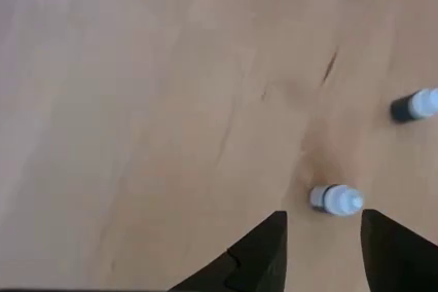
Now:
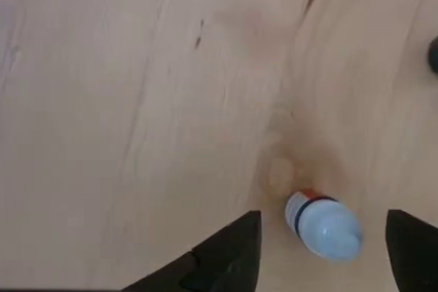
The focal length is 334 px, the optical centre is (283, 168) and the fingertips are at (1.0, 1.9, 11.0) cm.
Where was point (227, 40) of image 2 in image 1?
[280, 96]
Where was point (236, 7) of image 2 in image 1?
[287, 78]
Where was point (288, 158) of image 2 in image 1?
[311, 164]
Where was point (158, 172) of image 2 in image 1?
[236, 173]
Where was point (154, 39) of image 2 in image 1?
[239, 94]
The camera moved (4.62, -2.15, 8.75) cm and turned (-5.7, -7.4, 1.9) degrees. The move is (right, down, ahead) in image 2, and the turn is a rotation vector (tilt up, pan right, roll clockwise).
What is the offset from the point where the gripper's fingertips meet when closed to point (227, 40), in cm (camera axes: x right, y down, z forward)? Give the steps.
Match in image 1: (280, 96)
Lens distortion: small
Corrected for the turn = (280, 96) rotated by (5.7, 7.4, -1.9) degrees = (321, 59)
Parallax in x = 321 - 227 = 94 px
Pixels from centre = 321 - 283 = 38 px
Depth = (focal length × move right - pixels from centre × move ahead) / parallax = (334 × 4.62 - 38 × 8.75) / 94 = (1543.08 - 332.5) / 94 = 1210.58 / 94 = 12.9 cm
Right of the camera = (x - centre x) × depth / focal length = (227 - 283) × 12.9 / 334 = -2.2 cm
Down from the camera = (y - centre y) × depth / focal length = (40 - 168) × 12.9 / 334 = -4.9 cm
From the fingertips = (right, down, depth) - fingertips = (-2.2, -4.9, 12.9) - (1.0, 1.9, 11.0) = (-3.2, -6.8, 1.9) cm
Would closing now pinch that exact spot? no
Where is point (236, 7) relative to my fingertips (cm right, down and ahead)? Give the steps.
Match in image 1: (287, 78)
Lens distortion: small
Corrected for the turn = (287, 78) rotated by (5.7, 7.4, -1.9) degrees = (328, 39)
Parallax in x = 328 - 236 = 92 px
Pixels from centre = 328 - 283 = 45 px
Depth = (focal length × move right - pixels from centre × move ahead) / parallax = (334 × 4.62 - 45 × 8.75) / 92 = (1543.08 - 393.75) / 92 = 1149.33 / 92 = 12.5 cm
Right of the camera = (x - centre x) × depth / focal length = (236 - 283) × 12.5 / 334 = -1.8 cm
Down from the camera = (y - centre y) × depth / focal length = (7 - 168) × 12.5 / 334 = -6.0 cm
From the fingertips = (right, down, depth) - fingertips = (-1.8, -6.0, 12.5) - (1.0, 1.9, 11.0) = (-2.8, -7.9, 1.5) cm
Would closing now pinch that exact spot? no
